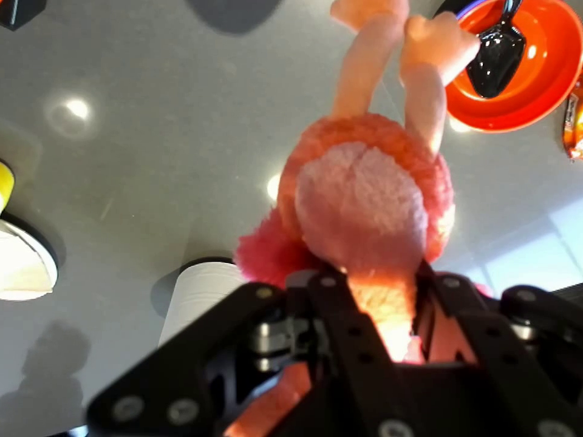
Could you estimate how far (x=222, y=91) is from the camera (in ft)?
1.753

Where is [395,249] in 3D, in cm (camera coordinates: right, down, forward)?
(3.3, 1.0, 14.3)

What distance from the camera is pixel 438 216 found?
0.515 ft

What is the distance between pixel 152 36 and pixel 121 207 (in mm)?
267

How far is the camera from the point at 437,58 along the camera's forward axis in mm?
190

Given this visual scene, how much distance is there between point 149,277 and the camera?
30.16 inches

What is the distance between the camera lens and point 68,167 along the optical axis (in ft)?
2.013

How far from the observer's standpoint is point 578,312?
11.5 cm

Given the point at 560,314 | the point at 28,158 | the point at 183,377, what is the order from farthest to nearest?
1. the point at 28,158
2. the point at 560,314
3. the point at 183,377

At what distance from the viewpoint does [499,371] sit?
0.086 m

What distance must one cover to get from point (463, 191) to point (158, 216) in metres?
0.445

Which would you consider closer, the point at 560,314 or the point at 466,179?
the point at 560,314

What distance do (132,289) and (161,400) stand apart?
2.489 ft

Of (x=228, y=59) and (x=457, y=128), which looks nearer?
(x=228, y=59)

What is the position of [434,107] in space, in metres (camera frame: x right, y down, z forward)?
(0.056, -0.043, 0.175)

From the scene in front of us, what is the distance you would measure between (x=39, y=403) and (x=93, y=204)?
729mm

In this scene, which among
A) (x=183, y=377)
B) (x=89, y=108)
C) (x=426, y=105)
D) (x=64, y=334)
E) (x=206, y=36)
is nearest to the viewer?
(x=183, y=377)

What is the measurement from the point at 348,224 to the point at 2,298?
0.809 meters

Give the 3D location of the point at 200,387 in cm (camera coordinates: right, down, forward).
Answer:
(-1.8, 3.3, 8.7)

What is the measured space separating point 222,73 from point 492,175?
37.9 centimetres

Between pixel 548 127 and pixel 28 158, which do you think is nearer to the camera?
pixel 548 127

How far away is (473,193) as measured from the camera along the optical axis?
0.628 meters

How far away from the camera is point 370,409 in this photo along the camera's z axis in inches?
2.87
